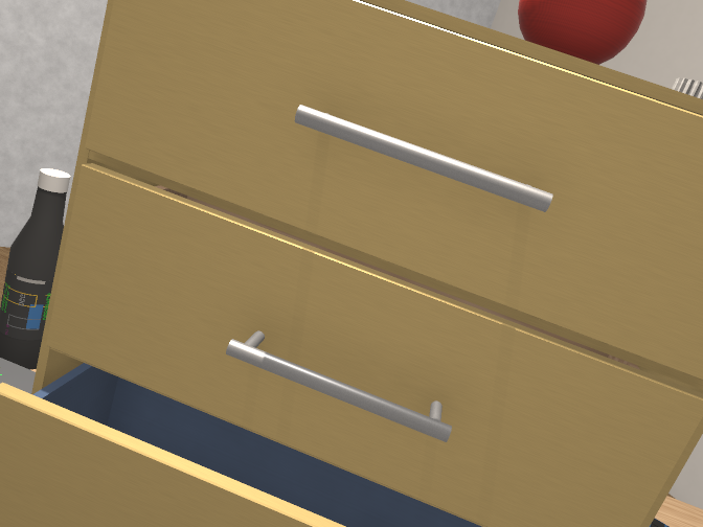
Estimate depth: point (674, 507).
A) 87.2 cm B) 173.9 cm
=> A
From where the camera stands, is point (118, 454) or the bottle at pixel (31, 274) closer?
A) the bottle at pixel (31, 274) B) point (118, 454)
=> B
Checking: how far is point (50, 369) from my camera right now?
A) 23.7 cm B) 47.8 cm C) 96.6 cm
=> B
